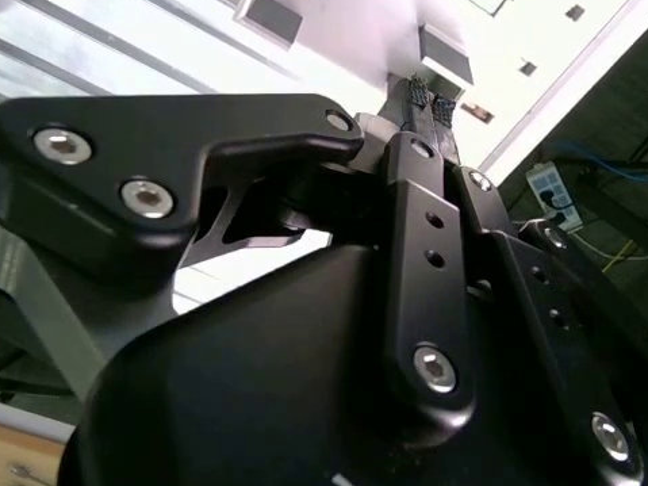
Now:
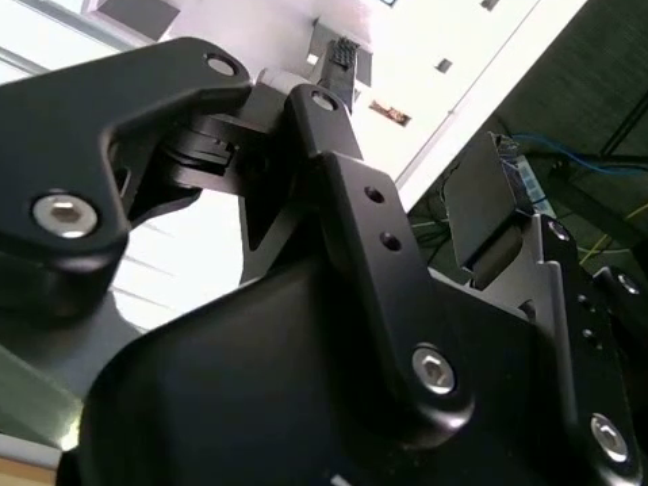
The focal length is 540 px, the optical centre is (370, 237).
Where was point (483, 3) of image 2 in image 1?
[568, 13]
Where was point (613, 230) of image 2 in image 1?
[639, 237]
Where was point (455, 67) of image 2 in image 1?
[538, 71]
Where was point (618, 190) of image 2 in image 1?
[645, 197]
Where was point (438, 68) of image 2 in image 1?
[523, 71]
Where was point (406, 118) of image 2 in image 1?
[489, 116]
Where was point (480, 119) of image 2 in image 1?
[557, 118]
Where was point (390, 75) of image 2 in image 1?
[480, 76]
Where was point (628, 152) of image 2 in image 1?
out of view
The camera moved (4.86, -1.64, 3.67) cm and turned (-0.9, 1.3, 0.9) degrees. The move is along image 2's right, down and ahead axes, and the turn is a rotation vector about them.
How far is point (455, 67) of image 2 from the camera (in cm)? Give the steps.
Match in image 1: (538, 71)
Lens distortion: small
With the camera's turn undone = (538, 71) rotated by (0.9, -1.3, -0.9) degrees = (523, 60)
Disparity in x = 523 - 455 = 68 px
Pixels from centre = 523 - 370 = 153 px
Depth = (focal length * move right - pixels from centre * move ahead) / disparity = (540 * 4.86 - 153 * 3.67) / 68 = (2624.4 - 561.51) / 68 = 2062.89 / 68 = 30.3 cm
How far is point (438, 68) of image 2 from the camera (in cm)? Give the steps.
Match in image 1: (523, 71)
Lens distortion: small
With the camera's turn undone = (523, 71) rotated by (0.9, -1.3, -0.9) degrees = (508, 60)
Disparity in x = 508 - 438 = 70 px
Pixels from centre = 508 - 370 = 138 px
Depth = (focal length * move right - pixels from centre * move ahead) / disparity = (540 * 4.86 - 138 * 3.67) / 70 = (2624.4 - 506.46) / 70 = 2117.94 / 70 = 30.3 cm
